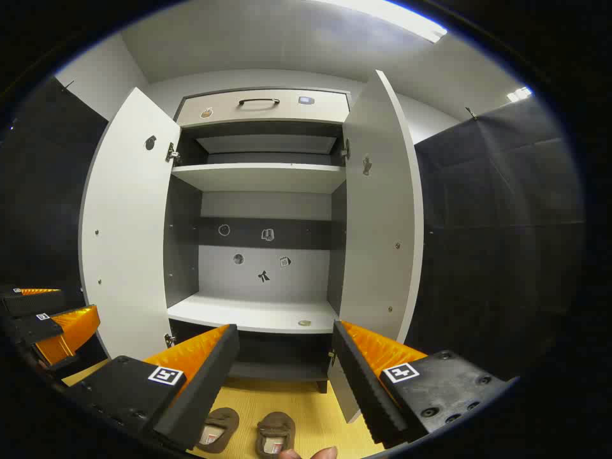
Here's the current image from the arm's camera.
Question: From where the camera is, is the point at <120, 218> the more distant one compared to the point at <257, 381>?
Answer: no

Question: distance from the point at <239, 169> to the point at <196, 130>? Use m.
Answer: about 0.213 m

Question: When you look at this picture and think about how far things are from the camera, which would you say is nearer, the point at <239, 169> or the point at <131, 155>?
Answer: the point at <131, 155>

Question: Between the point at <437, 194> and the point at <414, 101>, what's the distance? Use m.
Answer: about 1.254 m

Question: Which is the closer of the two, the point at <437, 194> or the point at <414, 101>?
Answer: the point at <437, 194>

